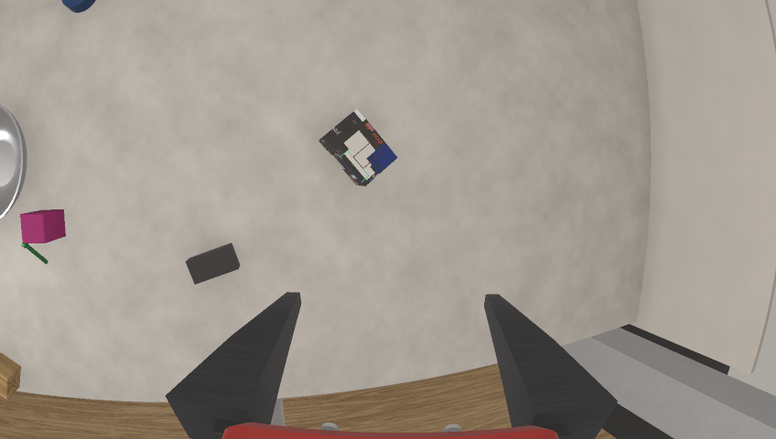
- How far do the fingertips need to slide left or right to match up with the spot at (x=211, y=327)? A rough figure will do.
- left: 9 inches
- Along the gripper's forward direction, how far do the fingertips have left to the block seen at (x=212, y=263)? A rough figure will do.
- 7 inches
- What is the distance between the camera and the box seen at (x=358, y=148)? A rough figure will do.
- 16 inches
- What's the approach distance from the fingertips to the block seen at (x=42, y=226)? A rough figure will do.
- 5 inches
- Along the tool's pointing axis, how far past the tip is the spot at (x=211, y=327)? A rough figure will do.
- 7 inches
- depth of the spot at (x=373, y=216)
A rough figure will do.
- 18 inches
